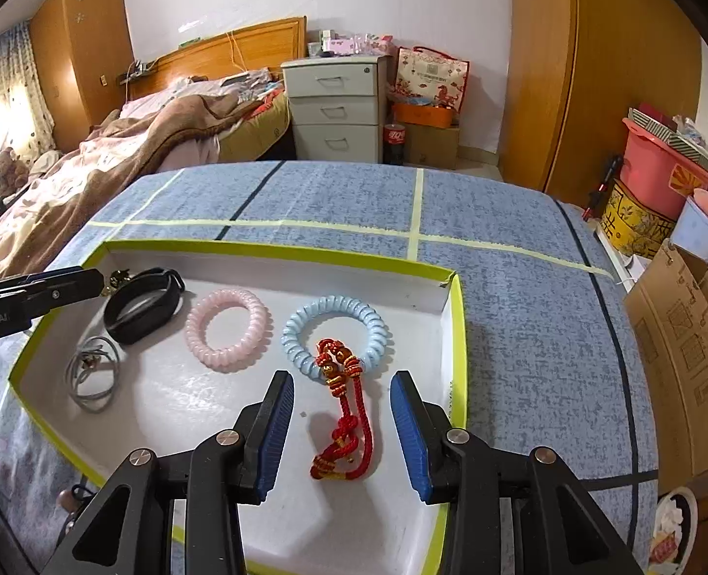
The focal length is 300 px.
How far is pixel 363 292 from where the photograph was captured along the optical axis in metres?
0.172

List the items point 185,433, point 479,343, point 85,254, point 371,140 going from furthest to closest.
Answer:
point 371,140, point 85,254, point 479,343, point 185,433

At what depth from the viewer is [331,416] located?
0.130m

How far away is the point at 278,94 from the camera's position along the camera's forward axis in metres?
1.131

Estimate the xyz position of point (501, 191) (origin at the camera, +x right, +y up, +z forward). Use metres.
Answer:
(0.151, 0.100, 0.271)

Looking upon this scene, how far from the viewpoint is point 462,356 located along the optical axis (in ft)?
0.385

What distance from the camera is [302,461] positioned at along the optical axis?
0.115 metres

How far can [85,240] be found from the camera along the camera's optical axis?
0.255 m

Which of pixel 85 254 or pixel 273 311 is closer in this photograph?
pixel 273 311

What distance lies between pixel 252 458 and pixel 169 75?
2.285 m

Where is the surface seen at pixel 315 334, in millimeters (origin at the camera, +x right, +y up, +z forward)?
(-21, -25, 161)

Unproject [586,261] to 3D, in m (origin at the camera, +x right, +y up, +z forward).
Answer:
(0.200, 0.026, 0.202)

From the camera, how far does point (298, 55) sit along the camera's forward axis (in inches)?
47.59

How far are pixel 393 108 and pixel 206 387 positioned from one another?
1.464 m

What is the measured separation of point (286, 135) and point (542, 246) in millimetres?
1292

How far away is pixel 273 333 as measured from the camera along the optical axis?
0.162m

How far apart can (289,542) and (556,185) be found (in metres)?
1.053

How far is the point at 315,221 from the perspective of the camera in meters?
0.237

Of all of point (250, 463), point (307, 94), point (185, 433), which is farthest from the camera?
point (307, 94)

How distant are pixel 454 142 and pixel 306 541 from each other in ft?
5.159

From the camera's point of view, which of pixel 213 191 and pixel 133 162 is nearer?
pixel 213 191

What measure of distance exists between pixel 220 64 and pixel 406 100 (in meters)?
1.113

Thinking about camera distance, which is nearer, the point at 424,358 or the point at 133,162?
the point at 424,358
